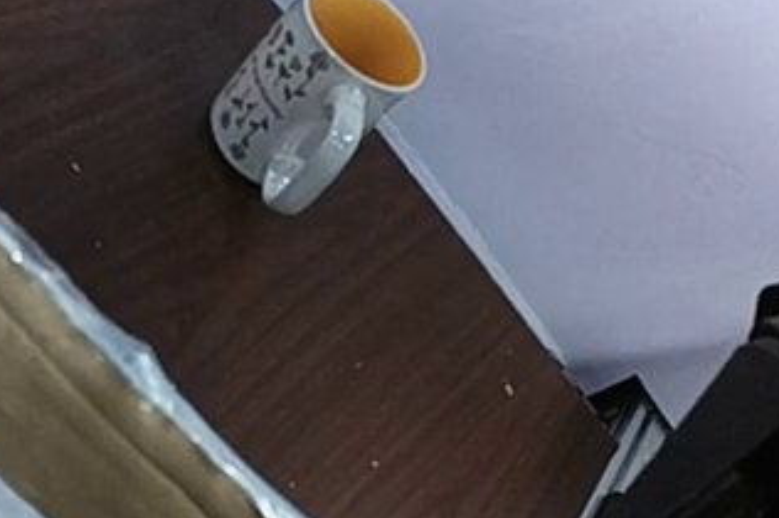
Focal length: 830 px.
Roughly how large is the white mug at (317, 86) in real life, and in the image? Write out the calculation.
Actual size ≈ 14.0 cm
Opposite edges: (240, 172), (391, 6)
Size in pixels = sqrt((391 - 240)^2 + (172 - 6)^2) = 224 px
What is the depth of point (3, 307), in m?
0.086
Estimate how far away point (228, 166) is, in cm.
51.8
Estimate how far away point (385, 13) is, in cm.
49.1
